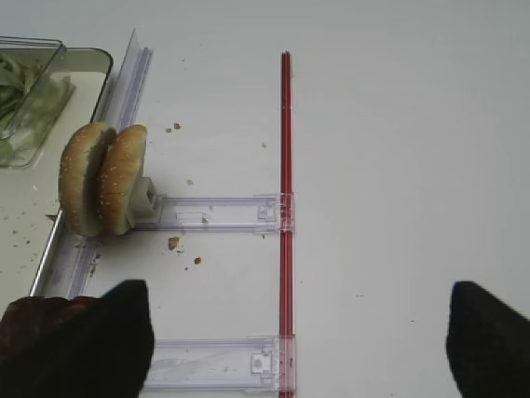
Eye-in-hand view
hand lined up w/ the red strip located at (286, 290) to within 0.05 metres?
no
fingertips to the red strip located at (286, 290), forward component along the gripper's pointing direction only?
Around 8.2 inches forward.
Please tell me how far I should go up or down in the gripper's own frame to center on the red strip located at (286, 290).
Move the gripper 5.3 inches down.
